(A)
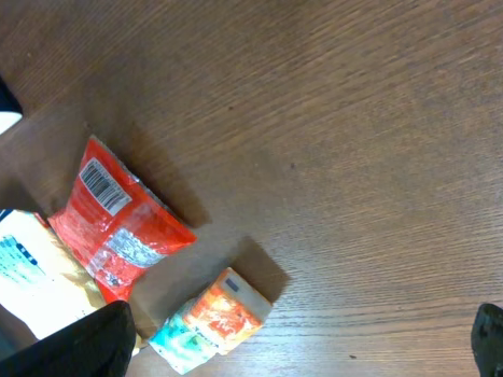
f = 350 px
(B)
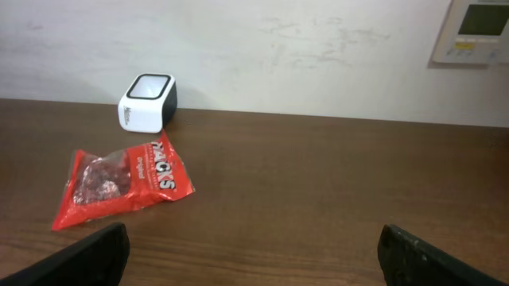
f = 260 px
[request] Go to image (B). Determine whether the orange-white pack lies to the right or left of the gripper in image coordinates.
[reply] Left.
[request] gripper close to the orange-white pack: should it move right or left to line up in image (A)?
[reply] Left.
